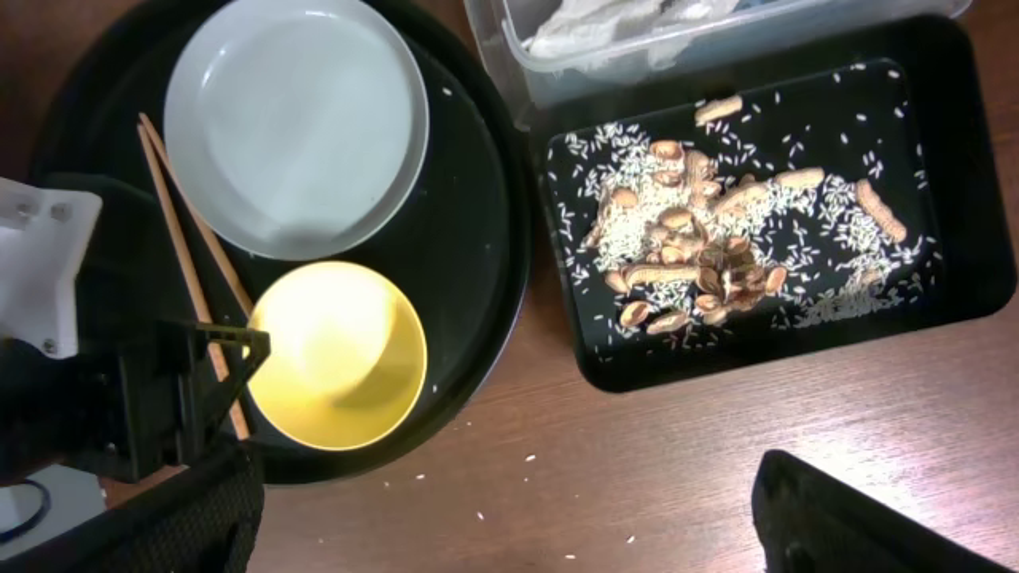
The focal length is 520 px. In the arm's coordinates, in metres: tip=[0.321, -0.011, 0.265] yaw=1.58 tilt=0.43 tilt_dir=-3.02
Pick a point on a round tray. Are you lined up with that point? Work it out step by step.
Round tray: pixel (451, 249)
Going straight down, the gripper lands at: (527, 335)
Offset right in the image ≈ -0.054 m
Offset up in the image ≈ 0.062 m
Image right, in the arm's axes = (cos(yaw), sin(yaw)) = (cos(1.58), sin(1.58)) = (-0.009, 1.000)
Image up, in the arm's axes = (-sin(yaw), cos(yaw)) = (-1.000, -0.009)
Move = offset right × image right + offset up × image up = -0.054 × (-0.009, 1.000) + 0.062 × (-1.000, -0.009) = (-0.062, -0.055) m
New position = tip + move = (0.321, -0.011) + (-0.062, -0.055) = (0.259, -0.066) m
Length of the move = √((-0.062)² + (-0.055)²) = 0.083 m
Lined up (within 0.02 m)? 0.083 ≥ 0.02, so no
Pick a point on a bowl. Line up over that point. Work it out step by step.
Bowl: pixel (338, 382)
Going straight down, the gripper lands at: (527, 335)
Offset right in the image ≈ -0.135 m
Offset up in the image ≈ -0.034 m
Image right, in the arm's axes = (cos(yaw), sin(yaw)) = (cos(1.58), sin(1.58)) = (-0.009, 1.000)
Image up, in the arm's axes = (-sin(yaw), cos(yaw)) = (-1.000, -0.009)
Move = offset right × image right + offset up × image up = -0.135 × (-0.009, 1.000) + (-0.034) × (-1.000, -0.009) = (0.035, -0.135) m
New position = tip + move = (0.321, -0.011) + (0.035, -0.135) = (0.356, -0.146) m
Length of the move = √(0.035² + (-0.135)²) = 0.139 m
Lined up already (within 0.02 m)? 0.139 ≥ 0.02, so no
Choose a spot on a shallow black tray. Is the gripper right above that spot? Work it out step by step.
Shallow black tray: pixel (914, 48)
Going straight down, the gripper lands at: (527, 335)
Offset right in the image ≈ 0.254 m
Offset up in the image ≈ 0.192 m
Image right, in the arm's axes = (cos(yaw), sin(yaw)) = (cos(1.58), sin(1.58)) = (-0.009, 1.000)
Image up, in the arm's axes = (-sin(yaw), cos(yaw)) = (-1.000, -0.009)
Move = offset right × image right + offset up × image up = 0.254 × (-0.009, 1.000) + 0.192 × (-1.000, -0.009) = (-0.194, 0.252) m
New position = tip + move = (0.321, -0.011) + (-0.194, 0.252) = (0.127, 0.241) m
Length of the move = √((-0.194)² + 0.252²) = 0.318 m
Lined up (within 0.02 m)? 0.318 ≥ 0.02, so no
